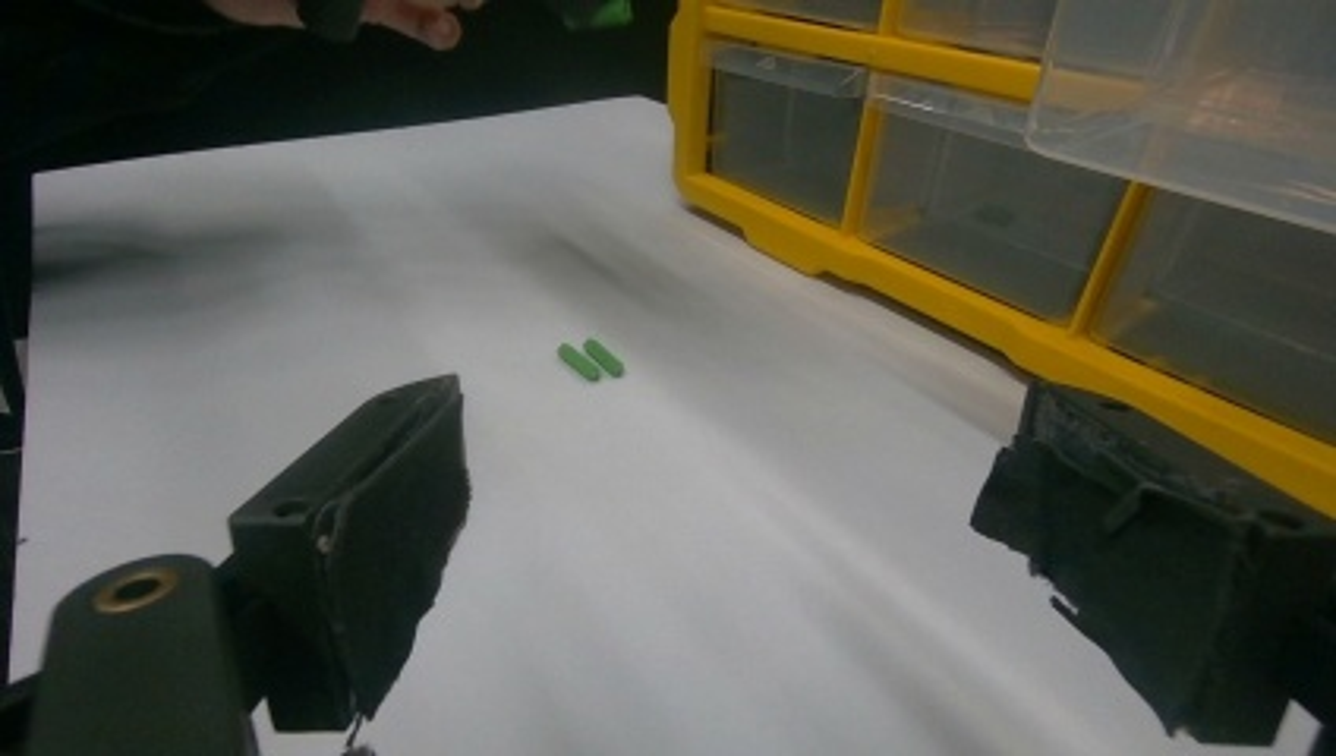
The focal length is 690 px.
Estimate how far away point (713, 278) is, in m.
0.366
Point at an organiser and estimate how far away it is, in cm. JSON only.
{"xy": [984, 212], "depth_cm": 29.5}
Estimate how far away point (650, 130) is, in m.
0.597
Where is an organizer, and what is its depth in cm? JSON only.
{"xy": [852, 149], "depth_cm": 33.8}
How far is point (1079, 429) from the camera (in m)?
0.084
